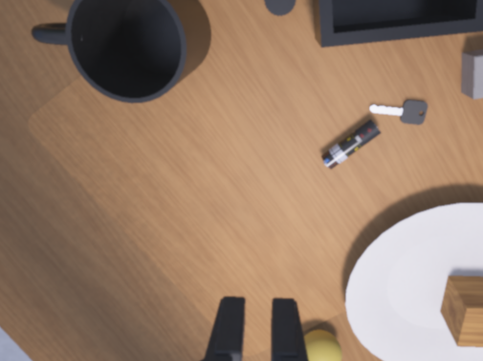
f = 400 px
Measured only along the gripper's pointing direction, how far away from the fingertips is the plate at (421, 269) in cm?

20.2 centimeters.

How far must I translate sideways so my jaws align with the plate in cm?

14.5 centimeters right.

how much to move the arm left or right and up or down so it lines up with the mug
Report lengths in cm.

10.0 centimeters left, 5.5 centimeters up.

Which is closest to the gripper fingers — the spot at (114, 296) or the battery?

The battery.

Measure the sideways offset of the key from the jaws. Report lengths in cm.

11.1 centimeters right.

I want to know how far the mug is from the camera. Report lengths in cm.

30.3 centimeters.

